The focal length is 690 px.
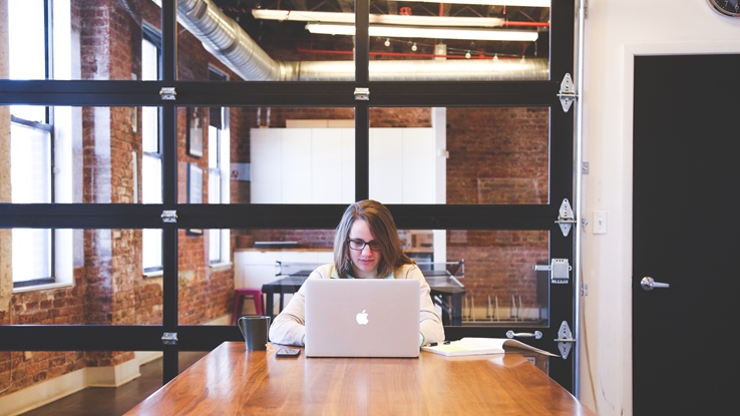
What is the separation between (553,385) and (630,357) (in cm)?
175

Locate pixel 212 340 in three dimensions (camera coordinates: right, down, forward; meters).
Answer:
(-0.81, 0.68, 3.54)

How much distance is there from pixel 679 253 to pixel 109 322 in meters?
2.96

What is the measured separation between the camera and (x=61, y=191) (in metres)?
3.63

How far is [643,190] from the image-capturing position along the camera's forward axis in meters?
3.53

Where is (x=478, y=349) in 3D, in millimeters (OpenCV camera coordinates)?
(375, 487, 2400)

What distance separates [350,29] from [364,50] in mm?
135

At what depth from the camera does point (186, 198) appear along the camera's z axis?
3589 millimetres

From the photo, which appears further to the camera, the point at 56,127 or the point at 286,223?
the point at 56,127

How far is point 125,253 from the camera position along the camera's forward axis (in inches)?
150

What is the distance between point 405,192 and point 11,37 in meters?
2.39

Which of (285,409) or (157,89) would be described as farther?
(157,89)

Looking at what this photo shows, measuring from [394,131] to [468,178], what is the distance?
508 millimetres

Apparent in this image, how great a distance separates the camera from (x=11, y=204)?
354cm

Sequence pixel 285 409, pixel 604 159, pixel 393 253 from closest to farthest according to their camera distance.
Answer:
pixel 285 409, pixel 393 253, pixel 604 159

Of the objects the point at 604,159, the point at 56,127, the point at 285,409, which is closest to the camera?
the point at 285,409

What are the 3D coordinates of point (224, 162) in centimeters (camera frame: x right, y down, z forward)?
(-78, -24, 371)

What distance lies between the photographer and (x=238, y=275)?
149 inches

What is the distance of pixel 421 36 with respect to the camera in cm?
366

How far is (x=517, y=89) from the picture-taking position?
11.4ft

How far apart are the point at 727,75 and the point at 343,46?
1.95 meters

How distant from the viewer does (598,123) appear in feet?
11.4
